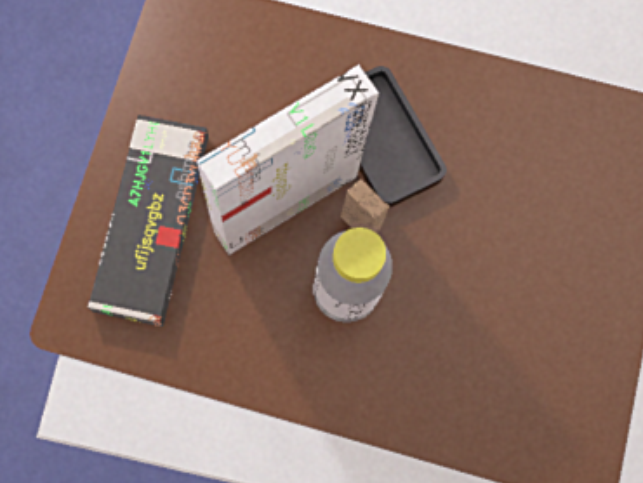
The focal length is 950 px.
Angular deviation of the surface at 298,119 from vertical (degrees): 90
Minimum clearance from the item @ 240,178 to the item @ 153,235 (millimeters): 19
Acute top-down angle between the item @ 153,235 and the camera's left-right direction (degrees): 79
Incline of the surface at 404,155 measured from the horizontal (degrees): 0
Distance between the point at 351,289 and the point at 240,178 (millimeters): 102
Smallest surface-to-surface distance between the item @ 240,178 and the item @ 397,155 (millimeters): 5
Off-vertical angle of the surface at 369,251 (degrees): 90
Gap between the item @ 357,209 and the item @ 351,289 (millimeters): 13
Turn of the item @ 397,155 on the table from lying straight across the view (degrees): 63
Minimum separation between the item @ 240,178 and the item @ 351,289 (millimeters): 41
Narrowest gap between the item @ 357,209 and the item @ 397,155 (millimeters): 13
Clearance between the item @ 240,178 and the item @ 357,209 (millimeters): 16
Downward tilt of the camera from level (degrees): 76
